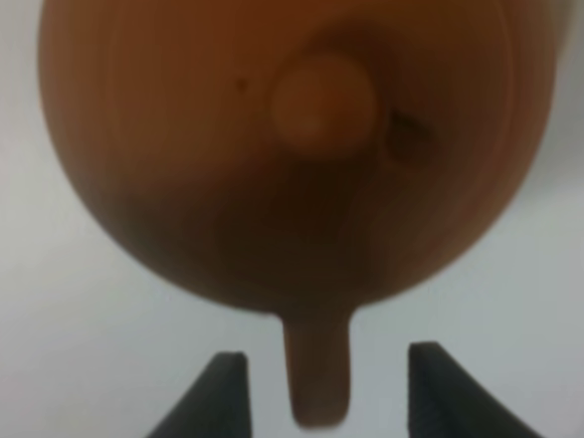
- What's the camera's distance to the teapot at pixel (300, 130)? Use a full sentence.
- The teapot at pixel (300, 130) has a depth from the camera of 145 mm.
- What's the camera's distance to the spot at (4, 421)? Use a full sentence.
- The spot at (4, 421) has a depth from the camera of 183 mm.
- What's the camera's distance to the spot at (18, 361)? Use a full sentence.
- The spot at (18, 361) has a depth from the camera of 175 mm.
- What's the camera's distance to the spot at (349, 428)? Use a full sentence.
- The spot at (349, 428) has a depth from the camera of 183 mm.
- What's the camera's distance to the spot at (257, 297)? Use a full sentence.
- The spot at (257, 297) has a depth from the camera of 165 mm.
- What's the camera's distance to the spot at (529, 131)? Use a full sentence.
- The spot at (529, 131) has a depth from the camera of 146 mm.
